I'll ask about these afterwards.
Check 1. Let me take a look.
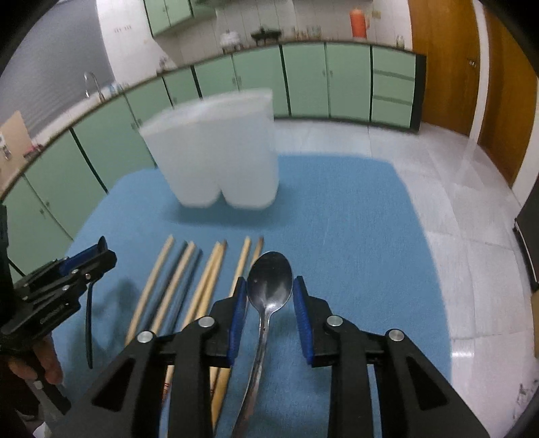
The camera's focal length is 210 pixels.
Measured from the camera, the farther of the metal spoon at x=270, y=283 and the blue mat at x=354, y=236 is the blue mat.
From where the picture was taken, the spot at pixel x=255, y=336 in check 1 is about 15.5 cm away.
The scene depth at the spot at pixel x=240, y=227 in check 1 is 23.8 cm.
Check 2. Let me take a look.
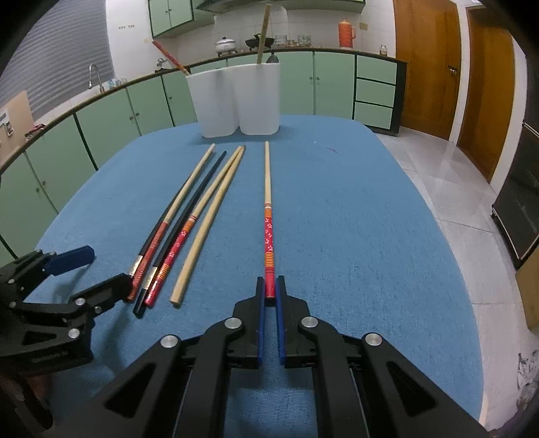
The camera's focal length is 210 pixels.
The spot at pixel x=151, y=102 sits 133.7 cm from the camera.
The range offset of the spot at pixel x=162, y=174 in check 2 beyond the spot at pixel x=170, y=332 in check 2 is 14.8 cm.
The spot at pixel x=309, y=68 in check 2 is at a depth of 140.3 cm.
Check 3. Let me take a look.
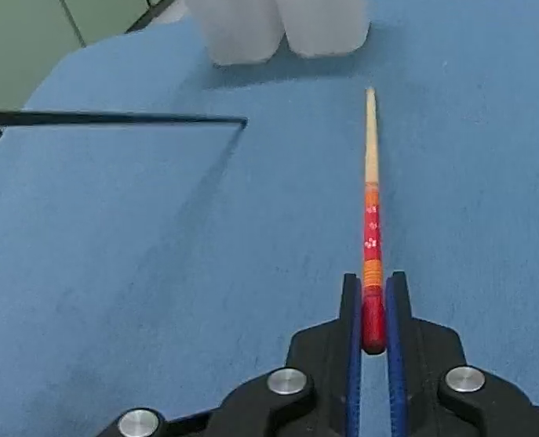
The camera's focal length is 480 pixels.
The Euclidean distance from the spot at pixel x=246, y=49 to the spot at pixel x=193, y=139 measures 9.9 cm.
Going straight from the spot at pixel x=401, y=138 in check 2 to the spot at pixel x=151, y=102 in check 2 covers 236.1 cm.
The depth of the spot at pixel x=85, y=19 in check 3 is 167.4 cm.
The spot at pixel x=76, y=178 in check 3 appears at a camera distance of 36.6 cm.
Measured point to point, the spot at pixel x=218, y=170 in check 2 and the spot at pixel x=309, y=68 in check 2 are 183.0 cm apart.
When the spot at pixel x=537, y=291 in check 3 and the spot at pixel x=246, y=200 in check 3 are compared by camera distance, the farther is the spot at pixel x=246, y=200 in check 3.
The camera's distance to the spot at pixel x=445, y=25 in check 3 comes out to 35.1 cm.
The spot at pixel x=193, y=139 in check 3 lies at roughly 34.6 cm from the camera.
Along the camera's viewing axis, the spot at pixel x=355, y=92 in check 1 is 134.5 cm out.
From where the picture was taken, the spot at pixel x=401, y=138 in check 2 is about 158.4 cm away.
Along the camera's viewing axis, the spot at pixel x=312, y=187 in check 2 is 20.1 cm out.
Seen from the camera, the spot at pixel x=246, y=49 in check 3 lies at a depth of 38.7 cm.
